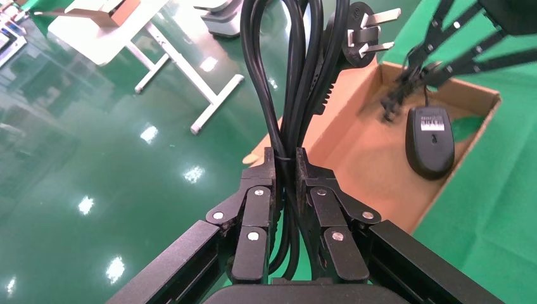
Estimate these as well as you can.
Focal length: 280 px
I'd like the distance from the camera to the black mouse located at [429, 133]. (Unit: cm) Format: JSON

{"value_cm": 38.5}

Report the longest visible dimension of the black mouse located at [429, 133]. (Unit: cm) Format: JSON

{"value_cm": 10.4}

